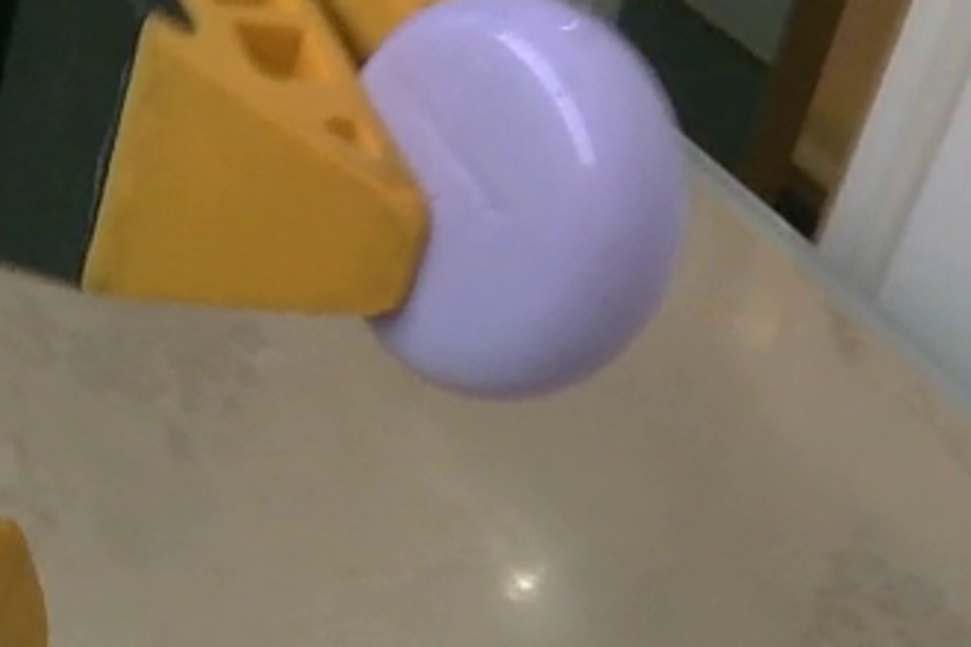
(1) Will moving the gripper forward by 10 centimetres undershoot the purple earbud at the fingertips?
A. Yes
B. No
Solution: B.
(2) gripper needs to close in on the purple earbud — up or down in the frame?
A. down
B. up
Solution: B.
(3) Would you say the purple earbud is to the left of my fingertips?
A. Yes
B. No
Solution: A.
